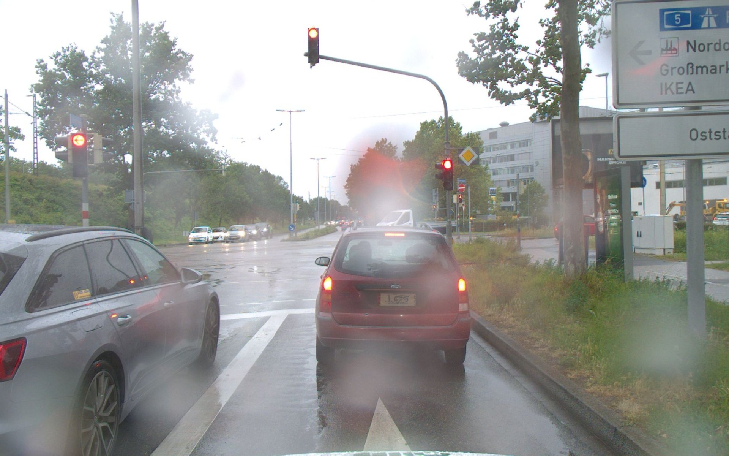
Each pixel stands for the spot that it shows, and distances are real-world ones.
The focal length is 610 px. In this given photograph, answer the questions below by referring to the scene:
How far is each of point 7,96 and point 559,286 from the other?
40802 mm

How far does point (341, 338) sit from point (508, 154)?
116 inches

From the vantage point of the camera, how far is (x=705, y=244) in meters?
21.3

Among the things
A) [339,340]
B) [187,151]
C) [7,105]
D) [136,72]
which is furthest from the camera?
[187,151]

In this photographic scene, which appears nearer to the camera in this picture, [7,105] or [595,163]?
[595,163]

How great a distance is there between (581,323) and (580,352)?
1234 millimetres

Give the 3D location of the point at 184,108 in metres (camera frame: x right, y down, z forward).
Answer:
(-19.25, -11.46, 63.41)

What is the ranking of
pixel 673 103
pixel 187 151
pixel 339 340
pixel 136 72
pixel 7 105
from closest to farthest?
pixel 339 340
pixel 673 103
pixel 136 72
pixel 7 105
pixel 187 151

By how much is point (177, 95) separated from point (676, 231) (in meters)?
56.6

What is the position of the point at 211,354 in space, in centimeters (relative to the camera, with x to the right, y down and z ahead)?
(-169, 132, 654)

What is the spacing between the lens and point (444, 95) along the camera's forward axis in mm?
16819

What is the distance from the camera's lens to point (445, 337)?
6011mm

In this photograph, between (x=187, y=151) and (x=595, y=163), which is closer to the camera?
(x=595, y=163)

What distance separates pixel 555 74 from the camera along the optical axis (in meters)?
6.99

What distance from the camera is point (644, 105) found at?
6.79 metres

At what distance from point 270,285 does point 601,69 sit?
4303 millimetres

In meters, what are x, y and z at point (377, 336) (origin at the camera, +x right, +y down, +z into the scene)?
(0.07, 1.04, 6.02)

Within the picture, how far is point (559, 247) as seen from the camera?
7107mm

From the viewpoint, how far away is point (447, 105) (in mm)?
16818

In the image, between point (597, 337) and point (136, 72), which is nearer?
point (597, 337)

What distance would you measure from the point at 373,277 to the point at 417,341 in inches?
29.2

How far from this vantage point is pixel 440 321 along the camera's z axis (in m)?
6.06

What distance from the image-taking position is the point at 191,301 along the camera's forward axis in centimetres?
564
